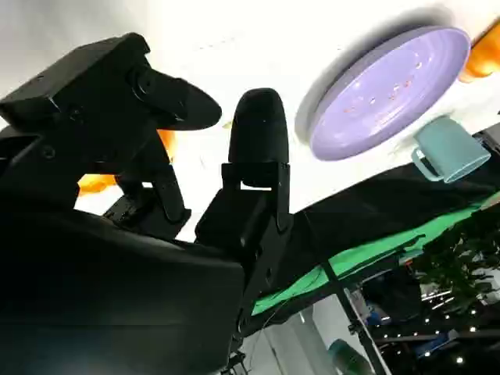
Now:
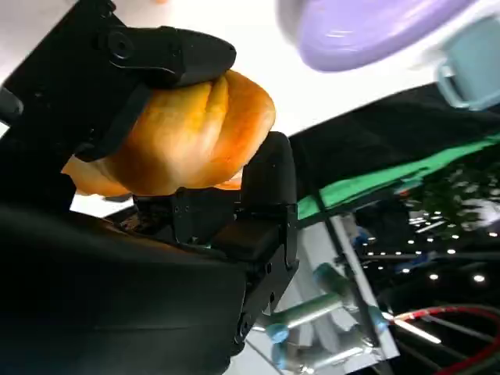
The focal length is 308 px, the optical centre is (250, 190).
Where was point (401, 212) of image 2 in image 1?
[411, 285]
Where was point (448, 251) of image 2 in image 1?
[469, 329]
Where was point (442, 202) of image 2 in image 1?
[450, 273]
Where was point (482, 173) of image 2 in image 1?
[485, 242]
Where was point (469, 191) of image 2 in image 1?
[476, 260]
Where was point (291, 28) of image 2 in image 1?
[305, 135]
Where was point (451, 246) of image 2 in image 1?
[470, 323]
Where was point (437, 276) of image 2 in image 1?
[463, 360]
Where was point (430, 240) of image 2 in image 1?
[446, 317]
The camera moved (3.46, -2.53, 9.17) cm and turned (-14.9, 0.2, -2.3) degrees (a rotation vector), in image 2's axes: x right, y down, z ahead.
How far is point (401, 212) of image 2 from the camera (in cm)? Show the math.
Match in image 1: (411, 285)
Lens distortion: small
Corrected for the turn = (411, 285) rotated by (14.9, -0.2, 2.3) degrees = (400, 208)
Parallax in y = 208 - 212 = -4 px, too small to triangulate
Estimated depth ≈ 311.5 cm
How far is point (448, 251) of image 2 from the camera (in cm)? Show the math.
Match in image 1: (469, 329)
Lens distortion: small
Corrected for the turn = (469, 329) rotated by (14.9, -0.2, 2.3) degrees = (446, 248)
Parallax in y = 248 - 251 = -3 px, too small to triangulate
Estimated depth ≈ 440.2 cm
